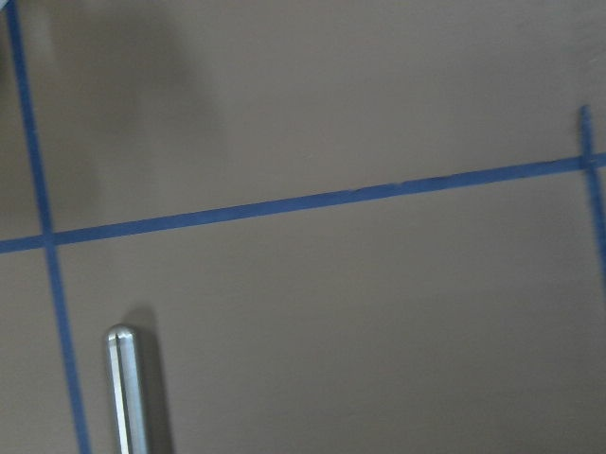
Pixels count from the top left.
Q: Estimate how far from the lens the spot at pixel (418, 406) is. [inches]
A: About 11.0 in from the camera.
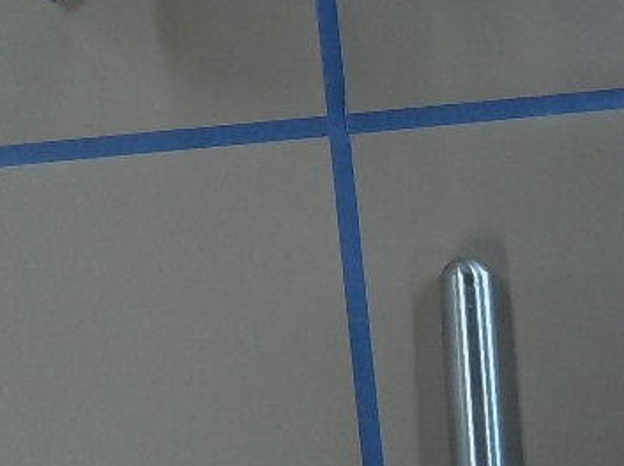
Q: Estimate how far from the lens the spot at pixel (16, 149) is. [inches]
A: About 15.4 in from the camera.
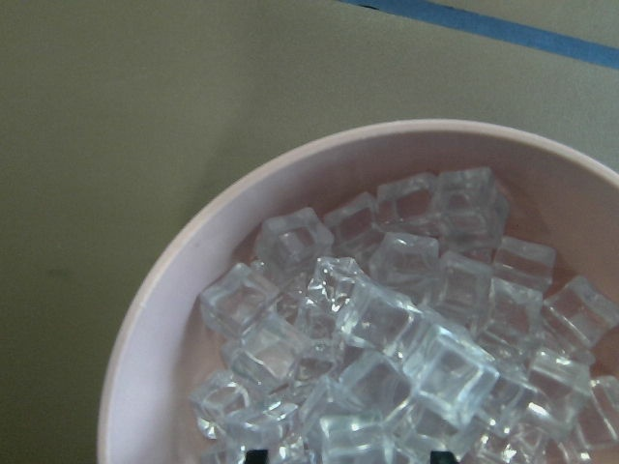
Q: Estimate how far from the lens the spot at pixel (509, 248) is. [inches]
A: About 7.4 in from the camera.
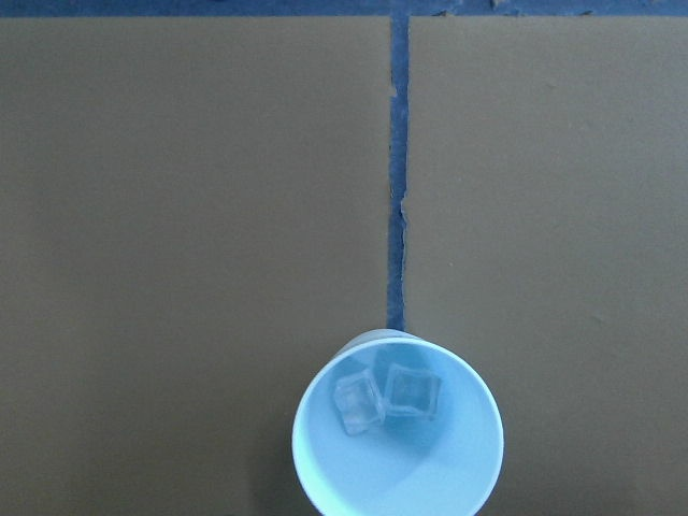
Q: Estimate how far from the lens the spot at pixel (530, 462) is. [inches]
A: About 10.4 in from the camera.
